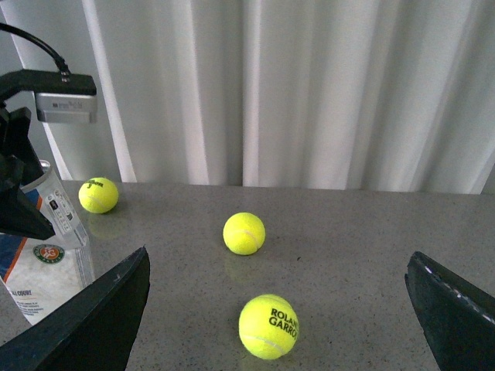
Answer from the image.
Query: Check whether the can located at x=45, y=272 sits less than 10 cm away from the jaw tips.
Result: no
